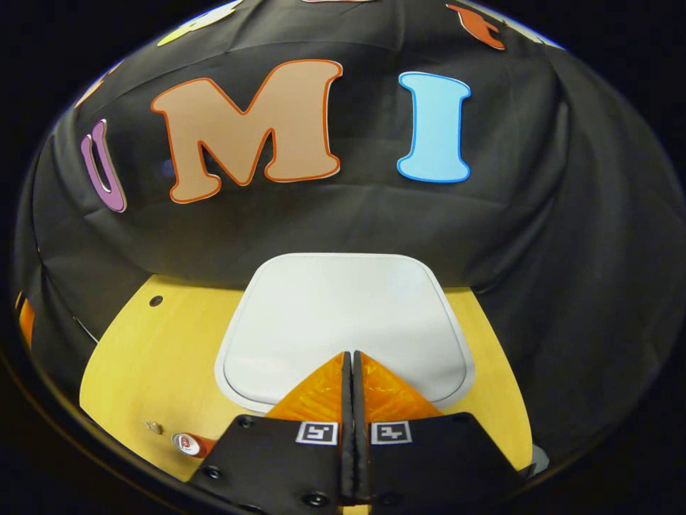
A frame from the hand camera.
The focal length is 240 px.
- Please estimate how far point 391,117 lies from point 505,284. [cm] Round it.
- 67 cm
- Does point 303,219 or point 505,284 sit farther from the camera?
- point 505,284
- What distance separates point 494,295 from point 238,280? [cm] Round it.
- 81 cm
- Point 391,117 vs point 494,295: is the first one nearer the camera?
- yes
- Of point 238,280 and point 460,149, which one is farther from the camera?
- point 238,280
- Tell me the distance from the viewpoint to point 471,192. [cm] Round it.
- 44 cm
- How much distance lies between point 471,192 and point 460,149, point to point? [cm] Round it.
- 11 cm
